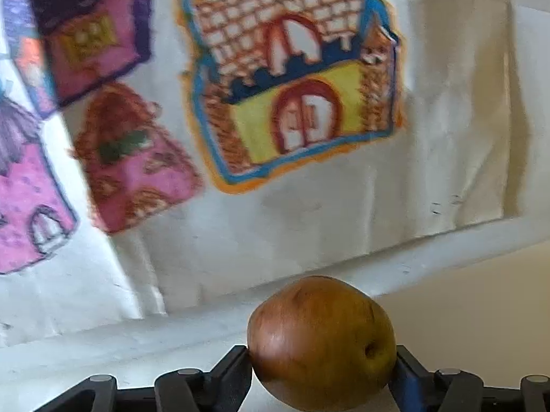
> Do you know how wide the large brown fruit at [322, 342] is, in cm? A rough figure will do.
4 centimetres
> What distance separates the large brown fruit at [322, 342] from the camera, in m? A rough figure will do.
0.11 metres
